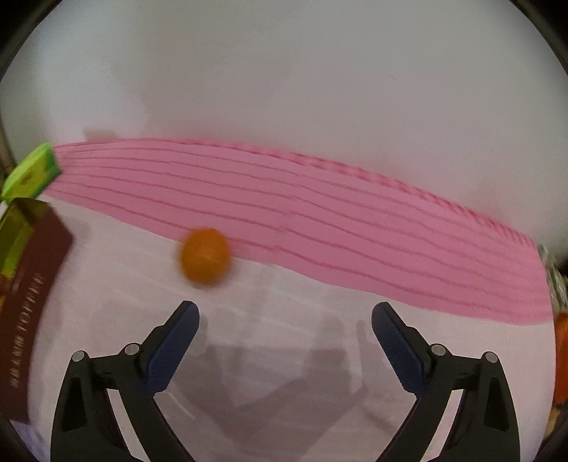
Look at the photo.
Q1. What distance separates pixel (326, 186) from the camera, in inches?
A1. 8.1 in

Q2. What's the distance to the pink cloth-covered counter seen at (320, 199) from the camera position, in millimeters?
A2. 194 mm

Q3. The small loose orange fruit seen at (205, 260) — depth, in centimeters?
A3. 12.7 cm

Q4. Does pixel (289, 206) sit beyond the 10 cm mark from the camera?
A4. Yes

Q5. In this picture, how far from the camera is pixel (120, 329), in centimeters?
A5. 10.9 cm

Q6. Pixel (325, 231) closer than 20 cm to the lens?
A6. Yes

